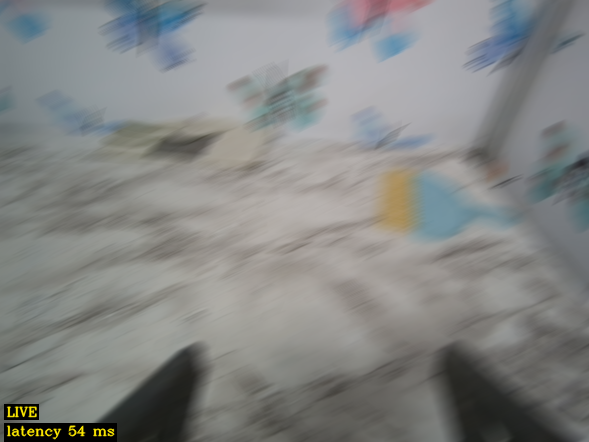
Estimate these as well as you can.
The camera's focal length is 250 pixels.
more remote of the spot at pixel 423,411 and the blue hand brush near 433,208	The blue hand brush near 433,208
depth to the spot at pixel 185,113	0.468 m
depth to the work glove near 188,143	0.415 m
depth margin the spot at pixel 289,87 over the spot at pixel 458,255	0.173 m
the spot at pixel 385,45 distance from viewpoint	0.370 m
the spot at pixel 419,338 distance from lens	0.188 m
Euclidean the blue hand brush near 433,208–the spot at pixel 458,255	0.067 m
